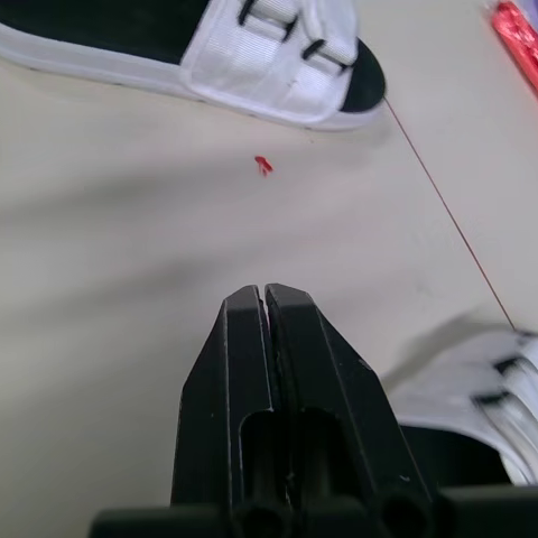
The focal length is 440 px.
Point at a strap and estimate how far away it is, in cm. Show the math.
Pixel: (274, 58)
Opposite edges: (182, 62), (353, 62)
Size in pixels = 353 - 182 = 171 px
Physical size: about 9.6 cm
Depth = focal length * physical size / size in pixels = 440 * 9.6 / 171 = 24.7 cm
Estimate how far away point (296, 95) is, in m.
0.255
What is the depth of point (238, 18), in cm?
21.4
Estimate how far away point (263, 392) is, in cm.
6.5
